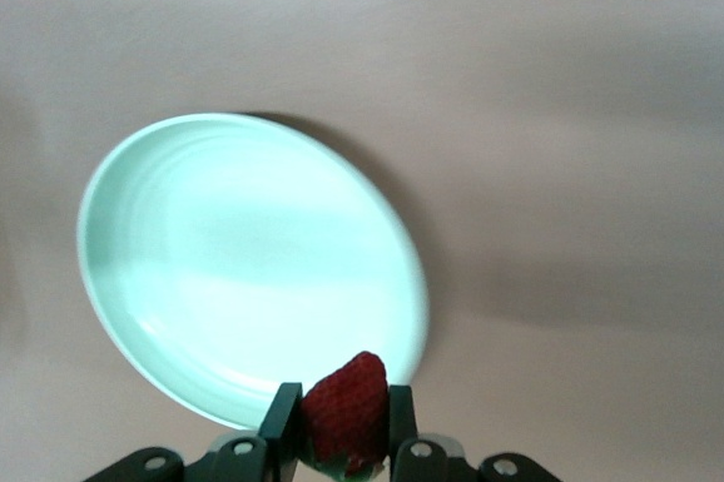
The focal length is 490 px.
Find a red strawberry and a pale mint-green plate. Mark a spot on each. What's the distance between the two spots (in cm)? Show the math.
Red strawberry: at (347, 408), depth ≈ 14.0 cm
Pale mint-green plate: at (219, 256), depth ≈ 28.1 cm
Difference across the image ≈ 9.2 cm
Depth difference = 28.1 - 14.0 = 14.1 cm
Distance = sqrt(difference across the image^2 + depth difference^2) = sqrt(9.2^2 + 14.1^2) = 16.8 cm
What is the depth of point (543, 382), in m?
0.275
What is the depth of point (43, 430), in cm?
39.6
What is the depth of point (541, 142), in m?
0.222
